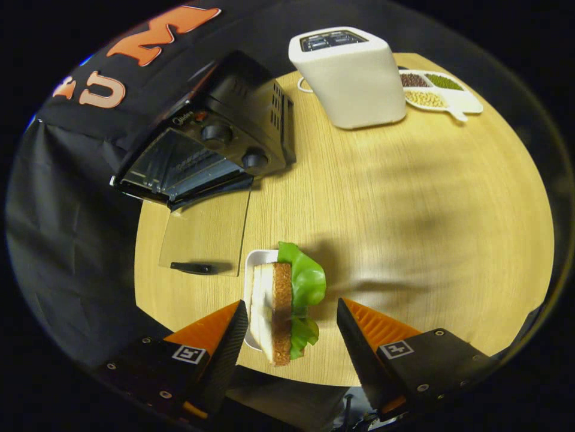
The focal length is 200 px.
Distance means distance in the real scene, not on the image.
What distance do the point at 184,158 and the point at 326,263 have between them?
42.1 cm

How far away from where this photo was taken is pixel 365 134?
9.77 inches

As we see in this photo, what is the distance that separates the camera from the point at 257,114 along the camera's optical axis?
0.727 ft

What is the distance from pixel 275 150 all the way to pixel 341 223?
13.7 centimetres

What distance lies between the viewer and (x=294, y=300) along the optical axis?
13.0 cm

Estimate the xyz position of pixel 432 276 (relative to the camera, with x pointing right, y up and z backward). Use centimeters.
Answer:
(16.1, -7.5, -16.3)

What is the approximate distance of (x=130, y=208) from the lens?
83.6 centimetres

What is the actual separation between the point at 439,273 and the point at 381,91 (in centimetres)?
25.0

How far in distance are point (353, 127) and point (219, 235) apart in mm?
302

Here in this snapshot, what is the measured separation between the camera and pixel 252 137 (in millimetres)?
207

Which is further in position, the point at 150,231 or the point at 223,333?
the point at 150,231

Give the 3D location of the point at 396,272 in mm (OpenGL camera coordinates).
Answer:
(122, -71, -187)

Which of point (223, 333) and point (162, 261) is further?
point (162, 261)

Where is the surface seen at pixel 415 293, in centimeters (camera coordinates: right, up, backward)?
(14.3, -9.6, -16.8)

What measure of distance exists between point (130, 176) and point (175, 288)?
1.031 feet

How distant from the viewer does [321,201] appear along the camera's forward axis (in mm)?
257

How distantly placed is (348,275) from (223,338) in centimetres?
17.0

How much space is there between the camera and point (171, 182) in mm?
408

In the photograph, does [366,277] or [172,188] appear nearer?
[366,277]

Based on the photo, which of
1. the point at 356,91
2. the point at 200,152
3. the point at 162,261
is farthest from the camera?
the point at 162,261

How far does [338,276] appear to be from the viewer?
0.219 m

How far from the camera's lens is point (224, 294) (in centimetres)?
29.5

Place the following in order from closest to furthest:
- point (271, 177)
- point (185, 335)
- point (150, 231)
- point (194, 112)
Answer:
point (185, 335)
point (194, 112)
point (271, 177)
point (150, 231)
